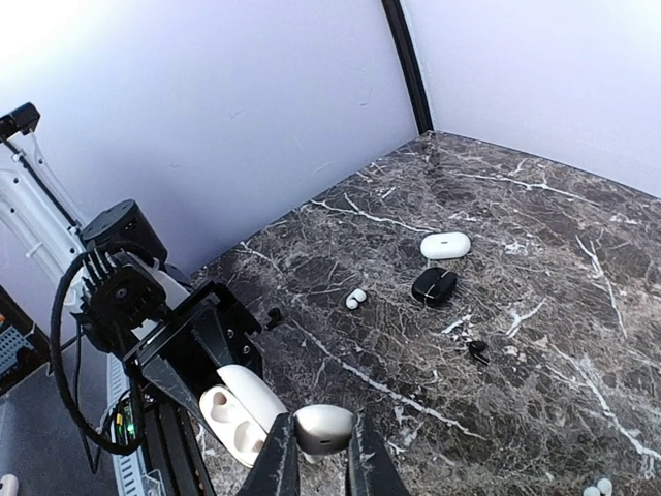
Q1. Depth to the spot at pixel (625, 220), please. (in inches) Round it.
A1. Estimated at 15 inches.

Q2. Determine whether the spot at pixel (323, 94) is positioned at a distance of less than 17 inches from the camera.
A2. No

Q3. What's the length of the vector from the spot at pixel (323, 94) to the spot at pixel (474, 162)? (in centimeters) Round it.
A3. Looks like 33 centimeters.

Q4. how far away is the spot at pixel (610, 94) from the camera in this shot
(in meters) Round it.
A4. Close to 0.38 meters.

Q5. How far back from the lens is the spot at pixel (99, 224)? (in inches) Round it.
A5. Approximately 11 inches.

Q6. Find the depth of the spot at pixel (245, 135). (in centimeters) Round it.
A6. Somewhere near 65 centimeters.

